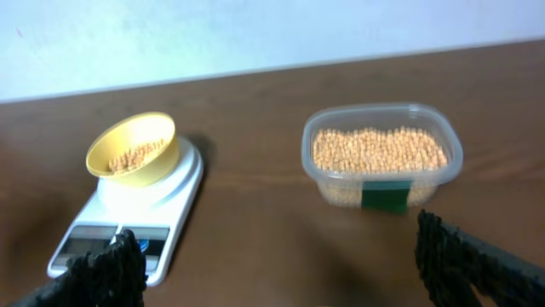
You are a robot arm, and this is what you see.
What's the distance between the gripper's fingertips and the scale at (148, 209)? 301mm.
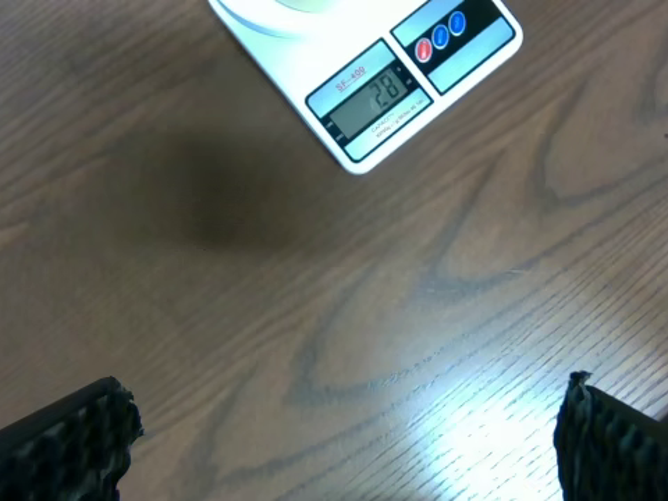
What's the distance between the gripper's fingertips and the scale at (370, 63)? 255mm.
